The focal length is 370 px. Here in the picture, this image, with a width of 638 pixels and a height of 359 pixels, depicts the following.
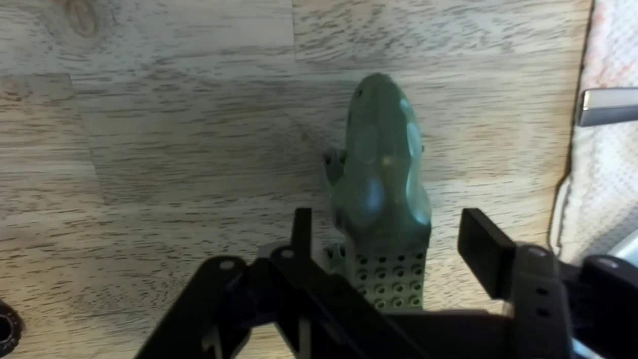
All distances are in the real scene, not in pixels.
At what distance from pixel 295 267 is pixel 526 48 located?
0.490 ft

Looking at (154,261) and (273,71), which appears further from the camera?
(154,261)

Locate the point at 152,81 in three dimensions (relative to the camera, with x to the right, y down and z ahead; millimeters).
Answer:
(-74, -44, 166)

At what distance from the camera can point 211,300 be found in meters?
0.10

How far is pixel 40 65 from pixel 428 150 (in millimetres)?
180

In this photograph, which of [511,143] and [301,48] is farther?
[511,143]

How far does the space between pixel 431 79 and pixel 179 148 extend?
124mm

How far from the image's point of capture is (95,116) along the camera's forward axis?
6.69 inches

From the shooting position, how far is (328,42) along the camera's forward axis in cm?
16.6

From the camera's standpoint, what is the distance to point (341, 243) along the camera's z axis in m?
0.21

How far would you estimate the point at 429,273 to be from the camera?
22.0 centimetres

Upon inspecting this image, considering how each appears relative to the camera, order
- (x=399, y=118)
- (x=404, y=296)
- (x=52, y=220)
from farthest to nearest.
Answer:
1. (x=52, y=220)
2. (x=404, y=296)
3. (x=399, y=118)

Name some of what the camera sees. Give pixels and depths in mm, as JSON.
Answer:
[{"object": "tabletop", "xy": [194, 143], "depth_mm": 178}, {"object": "toy animal", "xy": [382, 184], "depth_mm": 136}]

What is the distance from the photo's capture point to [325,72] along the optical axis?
171mm

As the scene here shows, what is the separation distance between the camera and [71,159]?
0.18m

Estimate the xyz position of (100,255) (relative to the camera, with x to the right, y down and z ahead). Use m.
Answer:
(-0.116, 0.040, 0.198)

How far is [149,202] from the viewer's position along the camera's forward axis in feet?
0.62

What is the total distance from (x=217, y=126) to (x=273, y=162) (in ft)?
0.10
